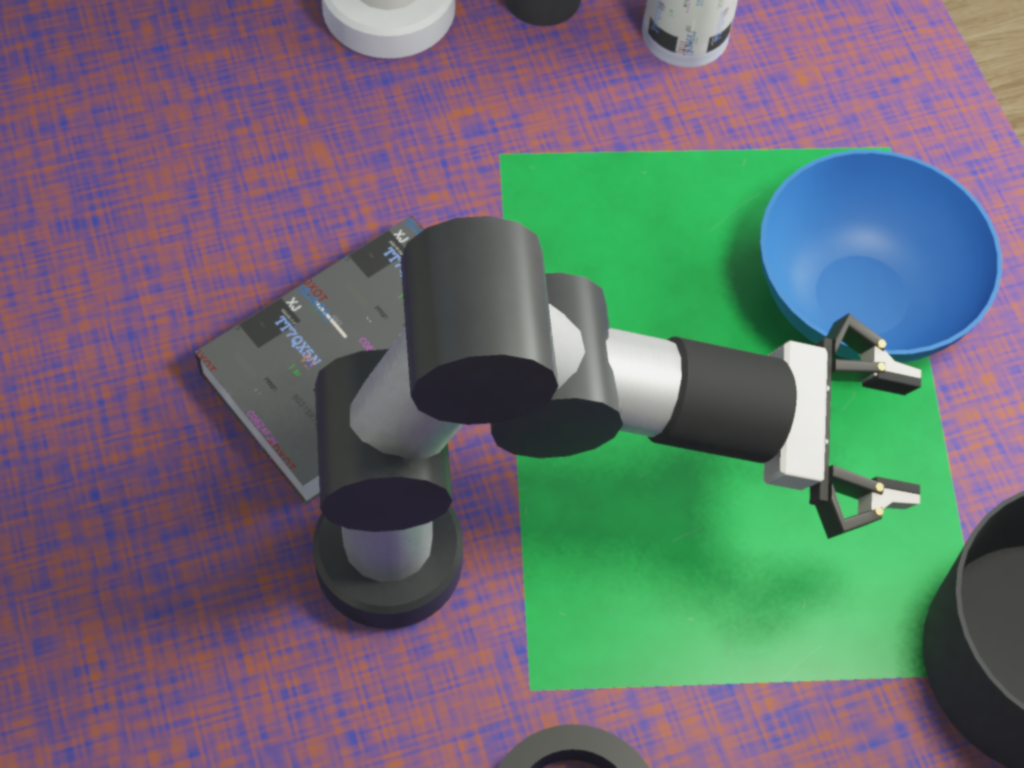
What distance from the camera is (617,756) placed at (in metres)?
1.104

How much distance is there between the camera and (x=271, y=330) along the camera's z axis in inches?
48.50

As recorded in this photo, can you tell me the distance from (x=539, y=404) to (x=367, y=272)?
0.373m

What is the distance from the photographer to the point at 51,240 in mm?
1297

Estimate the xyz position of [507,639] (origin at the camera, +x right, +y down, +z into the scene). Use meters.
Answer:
(-0.003, 0.169, 1.164)

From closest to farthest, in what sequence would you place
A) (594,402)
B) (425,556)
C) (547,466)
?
(594,402) < (425,556) < (547,466)

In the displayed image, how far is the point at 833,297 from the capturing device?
4.250ft

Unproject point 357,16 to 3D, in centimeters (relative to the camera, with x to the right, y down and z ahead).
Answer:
(-12.0, -28.5, 136.3)

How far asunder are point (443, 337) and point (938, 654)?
44.9cm

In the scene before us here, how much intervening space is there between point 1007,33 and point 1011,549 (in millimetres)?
1460

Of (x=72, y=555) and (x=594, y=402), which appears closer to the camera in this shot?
(x=594, y=402)

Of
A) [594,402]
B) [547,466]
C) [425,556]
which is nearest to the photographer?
[594,402]

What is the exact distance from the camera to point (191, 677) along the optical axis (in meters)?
1.143

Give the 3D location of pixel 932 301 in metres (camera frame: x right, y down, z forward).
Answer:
(0.308, -0.060, 1.290)

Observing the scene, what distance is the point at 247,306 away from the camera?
1.277m

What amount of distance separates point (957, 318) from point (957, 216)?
78 millimetres

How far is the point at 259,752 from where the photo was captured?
3.678 ft

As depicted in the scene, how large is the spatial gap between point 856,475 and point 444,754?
1.039ft

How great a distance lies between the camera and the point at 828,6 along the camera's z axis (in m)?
1.433

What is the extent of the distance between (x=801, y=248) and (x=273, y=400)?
406 mm

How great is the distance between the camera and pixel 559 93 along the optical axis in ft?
4.527
